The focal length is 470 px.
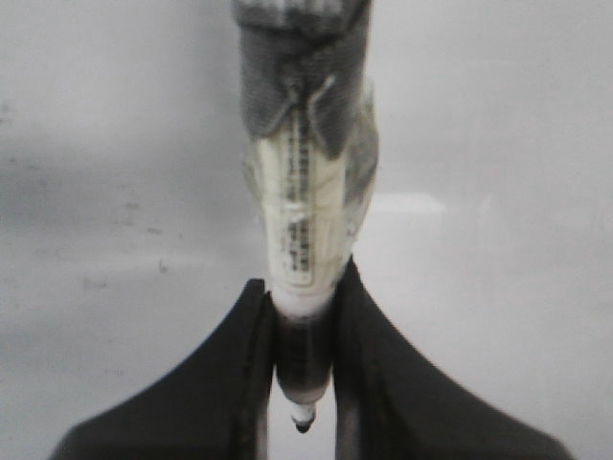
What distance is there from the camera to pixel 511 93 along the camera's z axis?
127 mm

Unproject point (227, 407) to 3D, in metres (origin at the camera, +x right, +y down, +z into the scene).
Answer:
(-0.011, 0.027, 0.065)

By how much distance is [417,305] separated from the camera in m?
0.19

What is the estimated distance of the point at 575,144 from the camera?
0.14 m

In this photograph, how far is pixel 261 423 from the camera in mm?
88

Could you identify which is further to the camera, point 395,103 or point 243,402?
point 395,103

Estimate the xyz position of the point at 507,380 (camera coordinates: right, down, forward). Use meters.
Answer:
(0.099, 0.085, 0.234)

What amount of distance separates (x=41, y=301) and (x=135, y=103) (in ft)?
0.30

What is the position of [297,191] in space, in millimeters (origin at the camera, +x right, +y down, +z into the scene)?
(-2, -3, 90)

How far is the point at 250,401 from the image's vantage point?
7.2cm

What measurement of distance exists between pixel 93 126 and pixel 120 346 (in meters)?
0.10

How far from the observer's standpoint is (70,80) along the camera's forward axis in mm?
116

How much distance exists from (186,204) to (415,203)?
0.07m

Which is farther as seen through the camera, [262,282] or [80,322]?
[80,322]

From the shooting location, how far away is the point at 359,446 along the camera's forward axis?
0.269ft

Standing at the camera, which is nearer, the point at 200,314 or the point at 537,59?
the point at 537,59

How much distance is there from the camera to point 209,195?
5.60 inches

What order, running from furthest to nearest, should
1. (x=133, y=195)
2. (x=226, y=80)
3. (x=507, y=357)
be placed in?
(x=507, y=357) > (x=133, y=195) > (x=226, y=80)

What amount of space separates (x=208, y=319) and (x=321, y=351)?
7.7 cm

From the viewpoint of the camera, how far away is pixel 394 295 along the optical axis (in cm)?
18.2

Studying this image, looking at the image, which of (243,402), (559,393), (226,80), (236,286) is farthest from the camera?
(559,393)

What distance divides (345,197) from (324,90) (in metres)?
0.03
